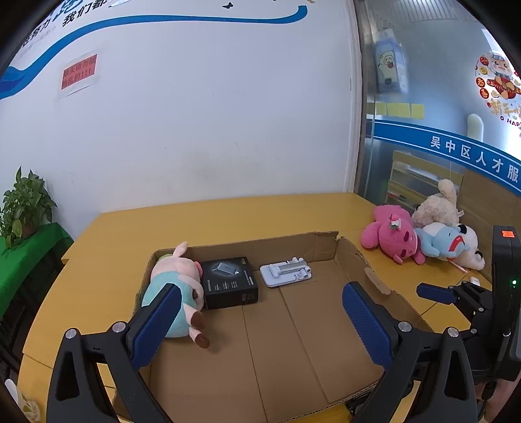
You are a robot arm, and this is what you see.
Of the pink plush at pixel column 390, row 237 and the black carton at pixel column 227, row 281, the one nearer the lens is the black carton.
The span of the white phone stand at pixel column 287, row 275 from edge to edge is 5.3 cm.
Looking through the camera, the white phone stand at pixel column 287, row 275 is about 42.4 cm away.
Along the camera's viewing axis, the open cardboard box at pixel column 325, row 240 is 47.8 cm out.
